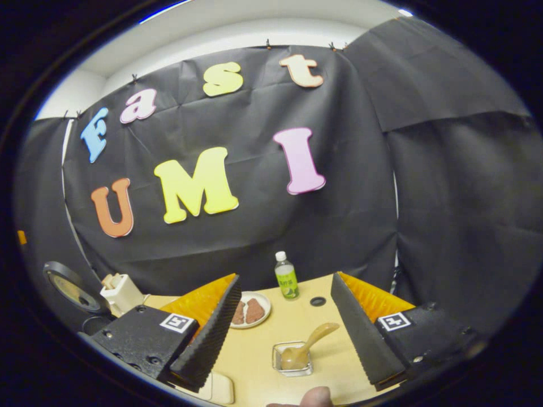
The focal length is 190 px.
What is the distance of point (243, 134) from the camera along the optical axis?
30.58 inches

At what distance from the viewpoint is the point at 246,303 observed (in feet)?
1.876

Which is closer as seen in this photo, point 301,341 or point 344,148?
point 301,341

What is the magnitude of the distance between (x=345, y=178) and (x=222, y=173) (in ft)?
1.842

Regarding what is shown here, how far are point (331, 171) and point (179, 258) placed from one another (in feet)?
2.790

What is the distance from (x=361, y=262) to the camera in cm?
81.7

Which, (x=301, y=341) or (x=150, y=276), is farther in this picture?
(x=150, y=276)

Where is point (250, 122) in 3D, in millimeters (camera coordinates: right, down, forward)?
(-100, -426, 773)

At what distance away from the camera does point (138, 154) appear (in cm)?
70.6

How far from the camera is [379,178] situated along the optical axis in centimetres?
76.3

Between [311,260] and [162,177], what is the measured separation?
83.7cm

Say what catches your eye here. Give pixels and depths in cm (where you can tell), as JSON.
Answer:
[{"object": "green bottle", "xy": [286, 275], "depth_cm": 54.0}, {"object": "small square glass dish", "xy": [292, 362]}, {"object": "wooden spoon", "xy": [324, 330]}, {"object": "chopstick holder", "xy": [122, 291]}, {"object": "wooden table", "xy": [255, 345]}]

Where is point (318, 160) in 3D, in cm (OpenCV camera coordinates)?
(20.5, -21.8, 76.9)

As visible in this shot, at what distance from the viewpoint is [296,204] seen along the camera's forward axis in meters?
0.779

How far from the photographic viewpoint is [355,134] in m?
0.754

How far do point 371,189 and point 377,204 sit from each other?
0.091 metres

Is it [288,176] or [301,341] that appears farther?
[288,176]

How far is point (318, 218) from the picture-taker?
794mm
